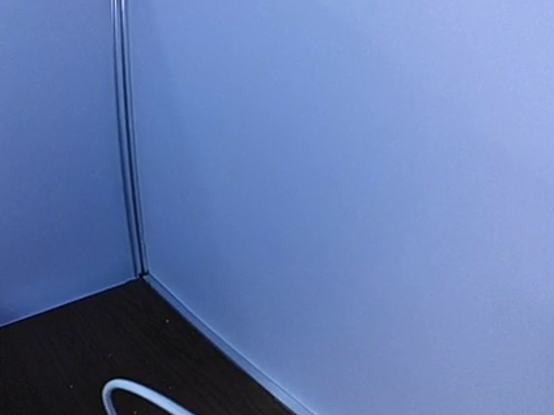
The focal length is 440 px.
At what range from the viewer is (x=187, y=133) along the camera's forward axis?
80.0cm

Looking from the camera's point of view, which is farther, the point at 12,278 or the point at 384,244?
the point at 12,278

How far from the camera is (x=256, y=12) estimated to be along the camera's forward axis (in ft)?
1.913

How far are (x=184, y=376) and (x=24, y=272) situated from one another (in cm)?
47.6

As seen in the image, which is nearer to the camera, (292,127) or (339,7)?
(339,7)

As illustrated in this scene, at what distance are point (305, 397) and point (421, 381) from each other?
0.265 metres

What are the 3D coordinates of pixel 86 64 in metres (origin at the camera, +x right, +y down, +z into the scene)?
(-0.417, -0.318, 0.884)

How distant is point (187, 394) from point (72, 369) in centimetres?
23.9

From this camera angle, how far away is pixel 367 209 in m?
0.527

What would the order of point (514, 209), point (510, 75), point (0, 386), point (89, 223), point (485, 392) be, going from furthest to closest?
point (89, 223), point (0, 386), point (485, 392), point (514, 209), point (510, 75)

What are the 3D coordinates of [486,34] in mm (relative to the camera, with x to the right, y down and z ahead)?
(194, -161, 359)

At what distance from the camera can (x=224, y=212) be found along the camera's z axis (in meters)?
0.769

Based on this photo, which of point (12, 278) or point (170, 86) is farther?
point (12, 278)

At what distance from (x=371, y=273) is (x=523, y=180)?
232mm

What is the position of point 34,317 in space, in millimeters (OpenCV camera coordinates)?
(-558, 252, 896)

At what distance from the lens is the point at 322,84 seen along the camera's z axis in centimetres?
53.2

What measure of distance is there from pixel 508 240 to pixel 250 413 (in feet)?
1.698

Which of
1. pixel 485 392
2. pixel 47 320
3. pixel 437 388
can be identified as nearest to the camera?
pixel 485 392

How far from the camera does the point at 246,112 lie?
654 mm

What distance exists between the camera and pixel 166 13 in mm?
762

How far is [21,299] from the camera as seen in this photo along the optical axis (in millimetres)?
927

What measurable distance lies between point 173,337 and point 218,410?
0.225 m

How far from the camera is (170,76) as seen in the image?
2.623 ft
